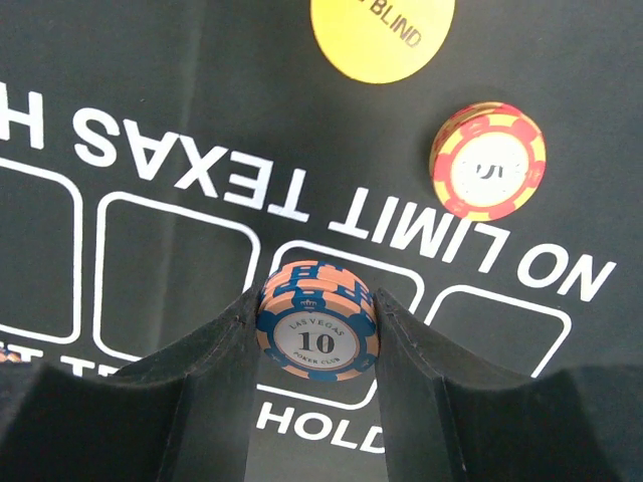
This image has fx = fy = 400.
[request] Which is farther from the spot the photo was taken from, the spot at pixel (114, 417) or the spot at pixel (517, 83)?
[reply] the spot at pixel (517, 83)
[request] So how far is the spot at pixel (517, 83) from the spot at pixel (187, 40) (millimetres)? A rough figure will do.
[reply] about 121 mm
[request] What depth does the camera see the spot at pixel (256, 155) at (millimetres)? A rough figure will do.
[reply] about 158 mm
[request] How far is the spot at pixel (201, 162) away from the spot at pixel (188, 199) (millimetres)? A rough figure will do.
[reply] about 18 mm
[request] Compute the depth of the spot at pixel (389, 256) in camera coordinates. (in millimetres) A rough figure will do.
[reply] about 177 mm
